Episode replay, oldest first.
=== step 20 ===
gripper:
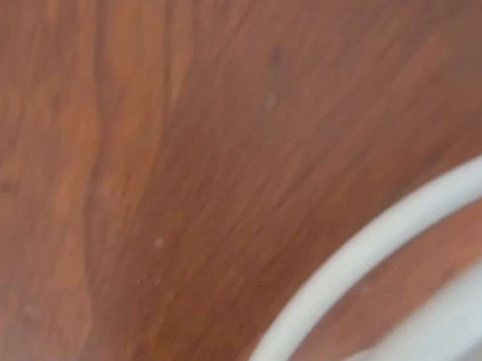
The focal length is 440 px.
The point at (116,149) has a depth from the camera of 0.089 m.
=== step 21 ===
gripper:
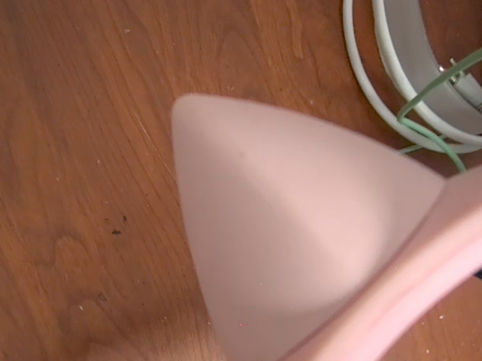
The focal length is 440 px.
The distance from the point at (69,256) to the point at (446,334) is 0.287 m.
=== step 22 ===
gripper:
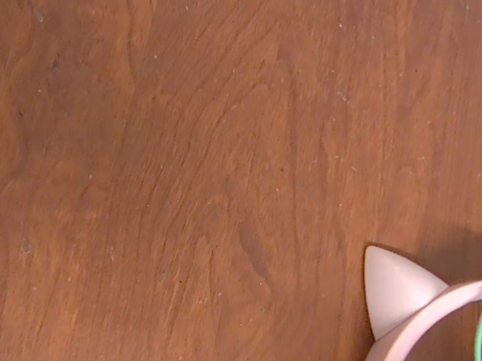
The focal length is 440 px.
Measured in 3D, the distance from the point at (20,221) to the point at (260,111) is 0.146 m.
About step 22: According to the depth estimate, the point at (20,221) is 0.222 m from the camera.
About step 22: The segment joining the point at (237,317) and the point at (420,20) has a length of 0.223 m.
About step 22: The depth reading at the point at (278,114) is 0.276 m.
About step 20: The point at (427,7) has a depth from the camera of 0.094 m.
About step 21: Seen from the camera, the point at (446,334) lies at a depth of 0.338 m.
